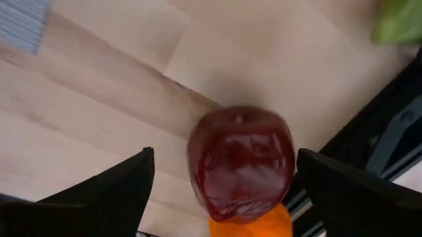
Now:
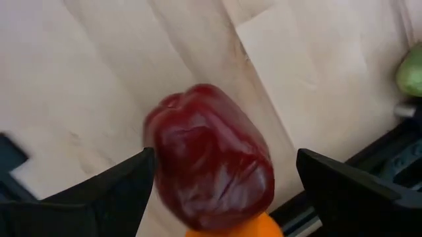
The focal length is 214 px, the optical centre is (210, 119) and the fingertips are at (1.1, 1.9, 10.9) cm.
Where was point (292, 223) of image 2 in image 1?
[294, 201]
